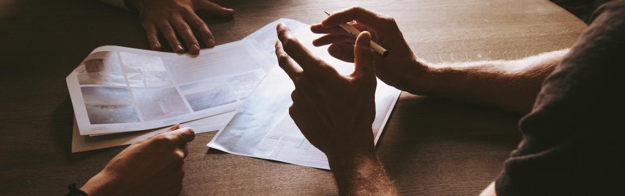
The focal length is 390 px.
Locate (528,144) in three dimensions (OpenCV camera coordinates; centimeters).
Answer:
(23, 5, 42)

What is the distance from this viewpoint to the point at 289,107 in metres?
0.71

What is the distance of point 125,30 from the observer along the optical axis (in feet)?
3.59

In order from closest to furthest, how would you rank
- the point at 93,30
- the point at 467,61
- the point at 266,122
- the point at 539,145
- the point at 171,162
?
the point at 539,145 → the point at 171,162 → the point at 266,122 → the point at 467,61 → the point at 93,30

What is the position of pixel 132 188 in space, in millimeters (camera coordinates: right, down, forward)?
(-294, 148, 638)

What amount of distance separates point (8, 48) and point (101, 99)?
0.45 meters

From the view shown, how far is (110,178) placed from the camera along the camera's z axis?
2.05ft

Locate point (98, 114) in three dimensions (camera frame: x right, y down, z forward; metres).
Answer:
(-0.41, 0.03, 0.75)

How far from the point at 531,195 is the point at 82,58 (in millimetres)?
995

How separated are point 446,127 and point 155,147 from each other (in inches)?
20.8

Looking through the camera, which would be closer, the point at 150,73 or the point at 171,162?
the point at 171,162

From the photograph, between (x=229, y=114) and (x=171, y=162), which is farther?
(x=229, y=114)

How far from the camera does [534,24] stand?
1.05 m

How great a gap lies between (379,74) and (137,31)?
0.69 meters

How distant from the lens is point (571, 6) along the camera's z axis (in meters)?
1.98

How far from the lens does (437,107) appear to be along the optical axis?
2.61 ft

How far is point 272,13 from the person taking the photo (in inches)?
45.9

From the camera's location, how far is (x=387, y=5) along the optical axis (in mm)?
1194

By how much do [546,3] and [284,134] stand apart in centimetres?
93

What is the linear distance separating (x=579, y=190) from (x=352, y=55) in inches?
21.5

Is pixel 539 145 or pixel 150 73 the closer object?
pixel 539 145

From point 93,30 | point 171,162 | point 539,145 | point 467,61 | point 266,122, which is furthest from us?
point 93,30

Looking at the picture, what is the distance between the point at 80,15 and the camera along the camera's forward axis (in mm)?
1170
